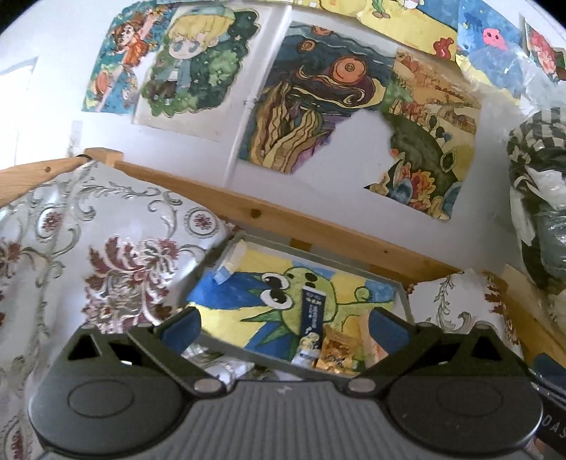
the spot at pixel 265,350 further from lens than the spot at pixel 352,298
Answer:
No
The spot at pixel 290,430 is how far from the spot at pixel 355,44? In centimetres, please.
Answer:
Approx. 66.7 cm
is the spot at pixel 375,86 behind the spot at pixel 290,430 depth-wise
Answer:
Yes
Could you estimate how far the spot at pixel 365,271 is from the camera? In centimetres, please.
Answer:
Approx. 51.7 cm
So is the spot at pixel 355,44 further from the camera than 110 cm, would you say?
Answer:
No
